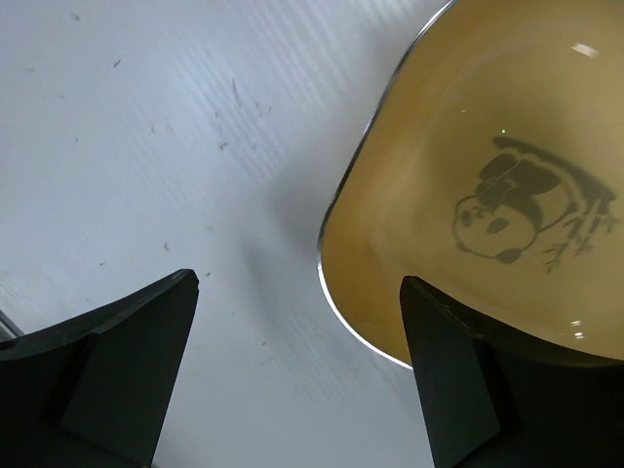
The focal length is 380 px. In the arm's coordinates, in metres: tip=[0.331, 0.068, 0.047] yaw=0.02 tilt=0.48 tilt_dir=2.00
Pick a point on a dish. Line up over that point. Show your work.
Dish: at (468, 157)
Spot straight below the gripper: (314, 242)
Error right in the picture: about 0.061 m
Error up in the picture: about 0.044 m
Picture right, in the arm's axes = (cos(yaw), sin(yaw)) = (cos(0.02), sin(0.02)) = (1.000, 0.020)
Picture up, in the arm's axes = (-sin(yaw), cos(yaw)) = (-0.020, 1.000)
Move = error right * picture right + error up * picture up = 0.061 * (1.000, 0.020) + 0.044 * (-0.020, 1.000) = (0.060, 0.045) m
Goal = tip + move = (0.331, 0.068) + (0.060, 0.045) = (0.391, 0.113) m
Length of the move = sqrt(0.060^2 + 0.045^2) = 0.075 m
Lined up before the move (within 0.02 m)? 0.075 >= 0.02, so no
